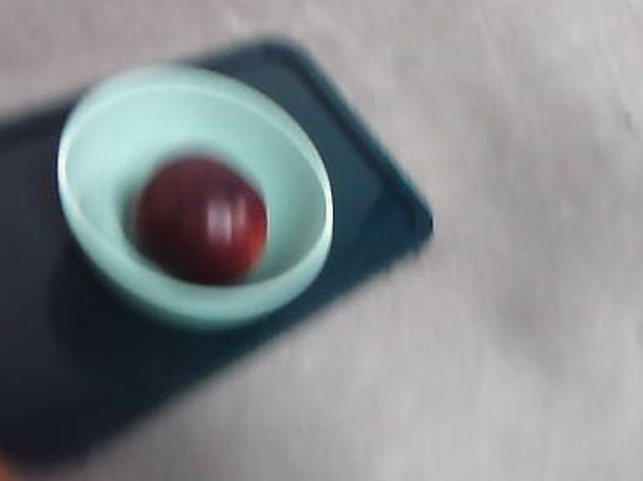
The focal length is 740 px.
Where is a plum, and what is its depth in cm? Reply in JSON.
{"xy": [201, 220], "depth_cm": 33.4}
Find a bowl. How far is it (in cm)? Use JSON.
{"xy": [292, 172], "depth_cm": 38.5}
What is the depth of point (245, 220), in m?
0.344
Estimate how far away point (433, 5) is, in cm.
54.9
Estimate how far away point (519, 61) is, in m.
0.566
